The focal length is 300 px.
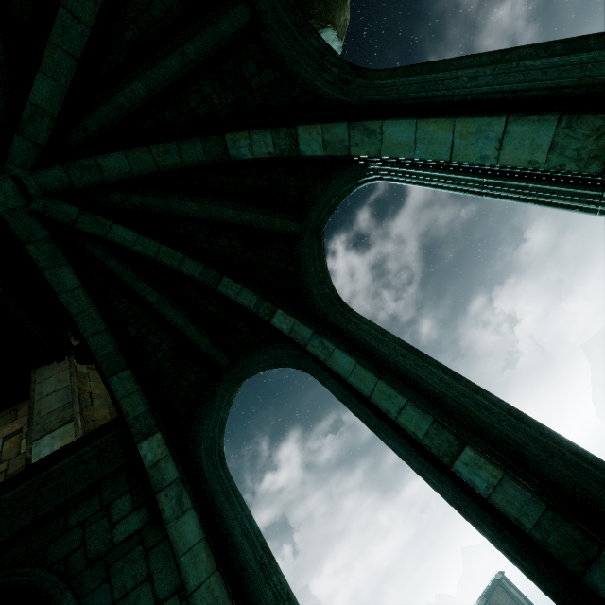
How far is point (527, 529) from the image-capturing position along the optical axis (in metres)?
2.86

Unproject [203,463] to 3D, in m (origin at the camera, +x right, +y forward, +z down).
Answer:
(-1.67, 5.10, 2.72)

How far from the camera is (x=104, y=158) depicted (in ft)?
16.1

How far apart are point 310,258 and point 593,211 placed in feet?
13.0

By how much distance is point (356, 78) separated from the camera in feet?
12.6

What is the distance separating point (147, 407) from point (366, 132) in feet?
18.0

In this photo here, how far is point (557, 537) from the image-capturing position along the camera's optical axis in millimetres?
2725

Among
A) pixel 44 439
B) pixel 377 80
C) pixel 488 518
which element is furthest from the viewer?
pixel 44 439

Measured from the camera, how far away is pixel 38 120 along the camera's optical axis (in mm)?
4340

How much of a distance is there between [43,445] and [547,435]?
284 inches

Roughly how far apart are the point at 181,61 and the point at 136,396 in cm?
545

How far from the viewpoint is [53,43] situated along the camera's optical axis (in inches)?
155

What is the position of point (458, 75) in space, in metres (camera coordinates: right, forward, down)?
(1.52, 2.95, -2.22)

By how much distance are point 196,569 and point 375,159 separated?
5724mm

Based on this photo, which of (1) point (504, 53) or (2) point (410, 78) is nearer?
(1) point (504, 53)

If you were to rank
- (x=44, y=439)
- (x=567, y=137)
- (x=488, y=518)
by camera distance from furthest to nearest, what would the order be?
(x=44, y=439)
(x=488, y=518)
(x=567, y=137)

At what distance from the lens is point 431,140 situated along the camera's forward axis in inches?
126

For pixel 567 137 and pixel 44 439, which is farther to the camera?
pixel 44 439

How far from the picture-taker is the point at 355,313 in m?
5.23

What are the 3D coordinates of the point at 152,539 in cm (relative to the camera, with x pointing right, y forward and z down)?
(-208, 420, 329)

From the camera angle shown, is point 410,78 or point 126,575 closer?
point 410,78

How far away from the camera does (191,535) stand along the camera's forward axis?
4.09m

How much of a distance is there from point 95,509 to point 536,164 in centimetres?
703
